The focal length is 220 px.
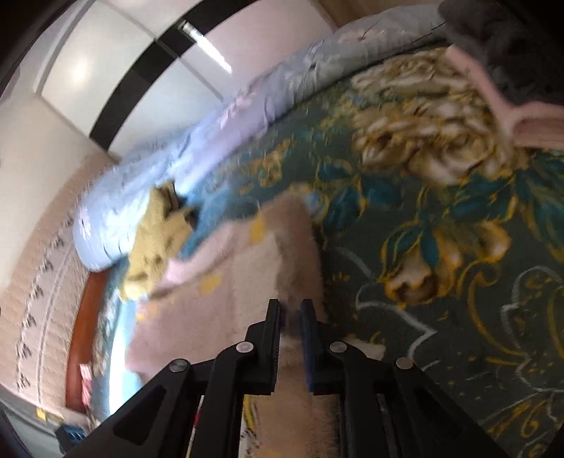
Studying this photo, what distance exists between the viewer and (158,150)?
2.881 feet

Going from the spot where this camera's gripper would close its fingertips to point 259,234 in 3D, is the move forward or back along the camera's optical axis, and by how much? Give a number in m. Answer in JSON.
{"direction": "forward", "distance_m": 0.052}

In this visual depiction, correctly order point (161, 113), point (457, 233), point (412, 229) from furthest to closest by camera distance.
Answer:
point (161, 113)
point (412, 229)
point (457, 233)

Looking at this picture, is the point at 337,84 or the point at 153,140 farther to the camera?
the point at 153,140

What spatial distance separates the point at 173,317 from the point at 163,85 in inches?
68.73

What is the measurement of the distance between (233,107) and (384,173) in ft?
1.87

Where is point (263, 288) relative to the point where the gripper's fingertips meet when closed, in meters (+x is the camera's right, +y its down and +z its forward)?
(-0.018, -0.007, 0.031)

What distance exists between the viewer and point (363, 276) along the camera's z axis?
0.16 metres

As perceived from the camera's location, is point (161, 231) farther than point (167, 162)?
No

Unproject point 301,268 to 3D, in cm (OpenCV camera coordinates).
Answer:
(1.1, 1.5, 15.9)

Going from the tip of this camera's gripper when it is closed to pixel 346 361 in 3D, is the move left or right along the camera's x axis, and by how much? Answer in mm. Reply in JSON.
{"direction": "right", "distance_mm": 20}

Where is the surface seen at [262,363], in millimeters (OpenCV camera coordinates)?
(-9, 43, 74)

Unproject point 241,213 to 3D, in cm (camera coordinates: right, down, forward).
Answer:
(-6.7, -5.3, 31.9)

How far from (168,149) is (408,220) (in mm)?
986

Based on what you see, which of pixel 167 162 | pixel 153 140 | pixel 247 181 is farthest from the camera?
pixel 153 140

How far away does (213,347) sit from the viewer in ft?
0.58

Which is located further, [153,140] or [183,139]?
[153,140]

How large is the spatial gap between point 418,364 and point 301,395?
80 millimetres

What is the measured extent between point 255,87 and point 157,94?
126.2 centimetres

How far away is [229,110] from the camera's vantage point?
1.900 ft

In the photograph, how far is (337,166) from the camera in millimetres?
239

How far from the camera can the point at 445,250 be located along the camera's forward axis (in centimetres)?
12.5

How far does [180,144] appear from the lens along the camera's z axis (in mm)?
761

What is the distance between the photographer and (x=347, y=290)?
16.1 centimetres

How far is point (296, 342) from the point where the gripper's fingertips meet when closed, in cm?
2.6

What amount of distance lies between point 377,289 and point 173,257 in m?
0.39

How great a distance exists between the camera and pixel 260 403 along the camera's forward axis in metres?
0.13
